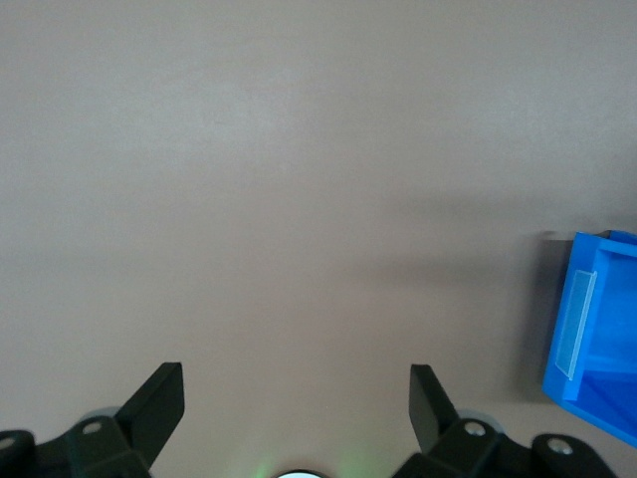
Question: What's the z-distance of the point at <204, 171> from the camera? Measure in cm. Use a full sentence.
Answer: The distance between the lens and the point at <204, 171> is 56.6 centimeters.

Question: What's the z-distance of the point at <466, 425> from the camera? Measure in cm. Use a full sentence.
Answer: The distance between the lens and the point at <466, 425> is 10.7 centimeters.

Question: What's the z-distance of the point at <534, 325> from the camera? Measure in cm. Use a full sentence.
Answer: The distance between the lens and the point at <534, 325> is 58.3 centimeters.

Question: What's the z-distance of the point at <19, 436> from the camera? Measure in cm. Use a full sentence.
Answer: The distance between the lens and the point at <19, 436> is 10.0 centimeters.

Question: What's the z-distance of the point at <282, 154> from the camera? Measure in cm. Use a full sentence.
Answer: The distance between the lens and the point at <282, 154> is 55.3 centimeters.

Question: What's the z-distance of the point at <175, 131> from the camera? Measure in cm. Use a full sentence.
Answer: The distance between the lens and the point at <175, 131> is 55.6 centimeters.

